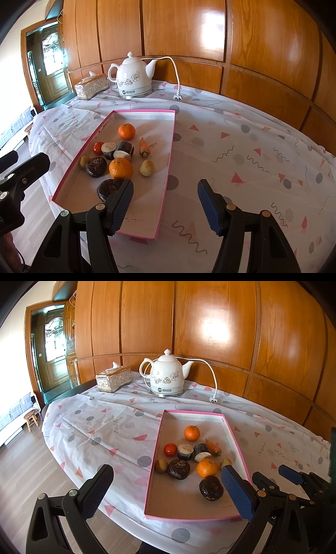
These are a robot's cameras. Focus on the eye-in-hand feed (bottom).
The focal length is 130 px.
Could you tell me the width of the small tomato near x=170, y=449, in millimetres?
~29 millimetres.
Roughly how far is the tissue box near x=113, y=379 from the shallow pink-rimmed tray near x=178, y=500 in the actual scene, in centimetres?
~58.1 centimetres.
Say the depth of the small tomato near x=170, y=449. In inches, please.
~10.6 inches.
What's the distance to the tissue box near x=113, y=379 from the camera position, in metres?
~0.562 metres.
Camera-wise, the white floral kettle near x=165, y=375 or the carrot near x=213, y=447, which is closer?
The carrot.
